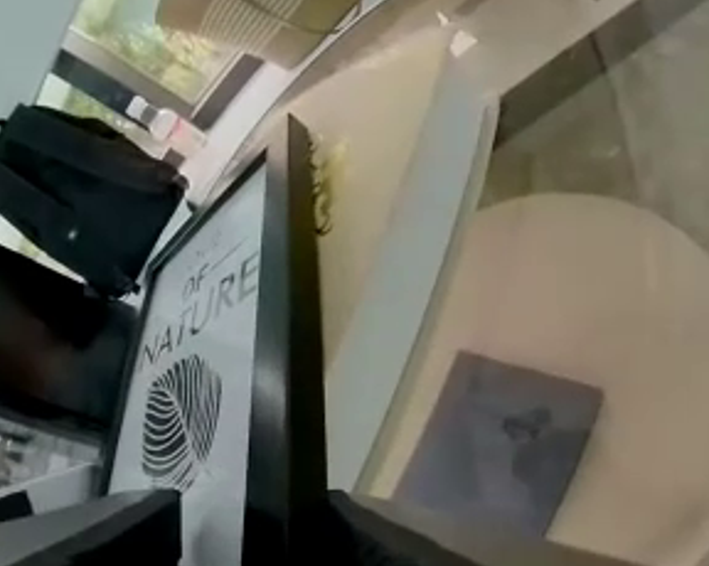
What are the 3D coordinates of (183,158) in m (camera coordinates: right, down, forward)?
(-0.405, -0.315, 0.826)

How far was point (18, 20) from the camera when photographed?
0.503 m

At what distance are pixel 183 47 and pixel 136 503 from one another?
1059 mm

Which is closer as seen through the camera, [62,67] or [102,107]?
[62,67]

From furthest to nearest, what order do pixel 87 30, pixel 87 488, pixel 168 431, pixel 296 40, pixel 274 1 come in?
pixel 87 30
pixel 296 40
pixel 274 1
pixel 87 488
pixel 168 431

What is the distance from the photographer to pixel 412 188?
0.451 ft

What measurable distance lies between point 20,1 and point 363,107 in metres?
0.907

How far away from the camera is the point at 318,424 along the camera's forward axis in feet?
0.330

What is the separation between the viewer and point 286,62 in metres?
0.644

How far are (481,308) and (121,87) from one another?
96.2cm

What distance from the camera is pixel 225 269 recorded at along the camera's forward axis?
14.3 cm

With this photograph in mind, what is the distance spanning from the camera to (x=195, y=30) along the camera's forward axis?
565 mm

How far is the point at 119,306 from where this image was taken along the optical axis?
0.921 metres

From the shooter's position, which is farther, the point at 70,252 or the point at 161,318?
the point at 70,252

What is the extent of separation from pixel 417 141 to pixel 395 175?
0.016 m

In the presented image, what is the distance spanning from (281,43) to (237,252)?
62.1cm

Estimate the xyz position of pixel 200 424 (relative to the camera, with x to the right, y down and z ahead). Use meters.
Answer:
(-0.052, 0.050, 0.117)

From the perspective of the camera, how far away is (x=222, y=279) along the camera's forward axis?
0.142 meters

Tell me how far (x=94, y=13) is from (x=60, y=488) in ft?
3.416

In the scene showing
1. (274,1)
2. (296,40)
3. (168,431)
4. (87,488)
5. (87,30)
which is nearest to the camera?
(168,431)

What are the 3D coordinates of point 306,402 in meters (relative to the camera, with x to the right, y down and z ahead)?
(-0.013, 0.034, 0.101)

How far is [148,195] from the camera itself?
2.382ft

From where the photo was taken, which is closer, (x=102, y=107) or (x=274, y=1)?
(x=274, y=1)
